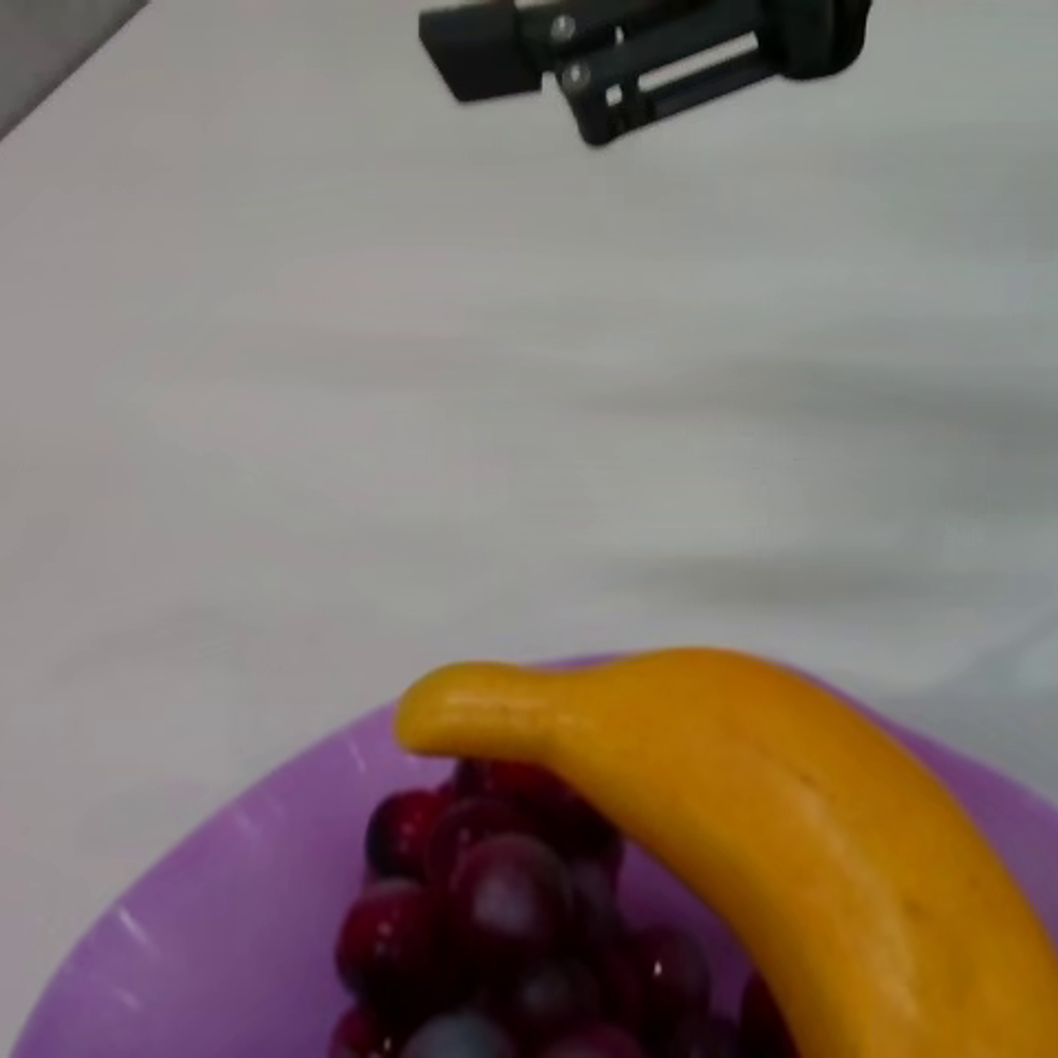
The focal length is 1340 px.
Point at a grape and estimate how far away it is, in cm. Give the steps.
Pixel: (510, 891)
Edge pixels: (482, 843), (539, 958)
Size in the image = sqrt((539 - 482)^2 + (958 - 843)^2) = 128 px
Physical size ≈ 1.9 cm
Distance from the camera = focal length * physical size / size in the image = 1340 * 1.9 / 128 = 19.9 cm
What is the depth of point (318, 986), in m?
0.260
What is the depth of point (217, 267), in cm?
50.1
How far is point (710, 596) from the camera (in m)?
0.345
